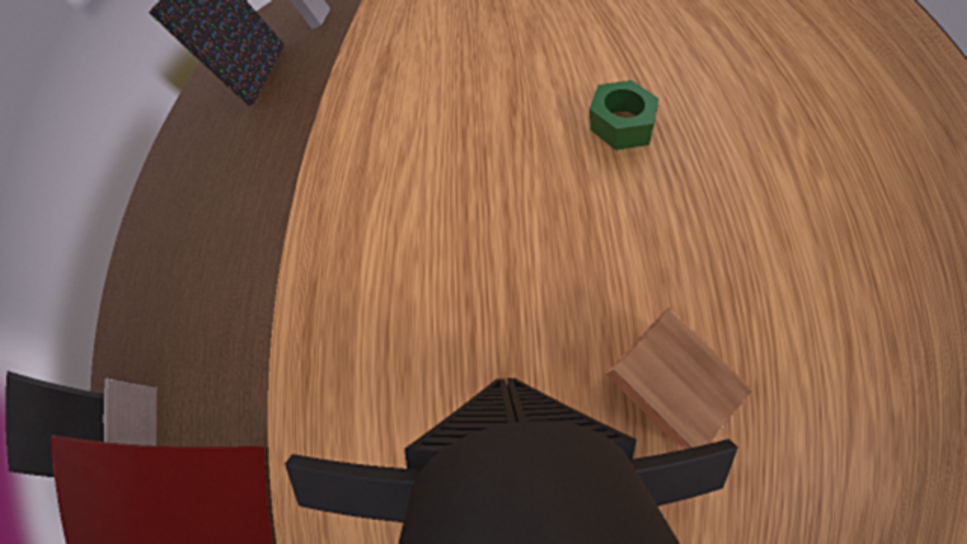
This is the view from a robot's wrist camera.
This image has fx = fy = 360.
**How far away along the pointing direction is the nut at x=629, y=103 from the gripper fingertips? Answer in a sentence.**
Looking down the gripper's axis, the fingertips are behind the nut at x=629, y=103 by 2.5 inches.

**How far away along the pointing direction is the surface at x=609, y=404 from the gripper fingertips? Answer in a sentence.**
Looking down the gripper's axis, the fingertips are behind the surface at x=609, y=404 by 0.2 inches.

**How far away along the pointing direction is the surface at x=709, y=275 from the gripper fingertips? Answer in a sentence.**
Looking down the gripper's axis, the fingertips are behind the surface at x=709, y=275 by 0.6 inches.

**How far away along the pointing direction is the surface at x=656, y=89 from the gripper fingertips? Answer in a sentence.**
Looking down the gripper's axis, the fingertips are behind the surface at x=656, y=89 by 2.9 inches.

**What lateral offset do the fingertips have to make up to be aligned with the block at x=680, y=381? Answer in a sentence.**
For the fingers to line up with the block at x=680, y=381, the hand should shift 2.5 inches right.

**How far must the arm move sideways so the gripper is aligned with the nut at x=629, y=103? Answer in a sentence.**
The TCP must translate sideways to align with the nut at x=629, y=103, by 3.2 inches right.

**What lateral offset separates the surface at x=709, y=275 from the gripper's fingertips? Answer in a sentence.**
Compared with the fingertips, the surface at x=709, y=275 sits off to the side by 4.2 inches right.

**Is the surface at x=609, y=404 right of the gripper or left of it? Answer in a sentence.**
To grasp the surface at x=609, y=404, the jaws have to slide right.

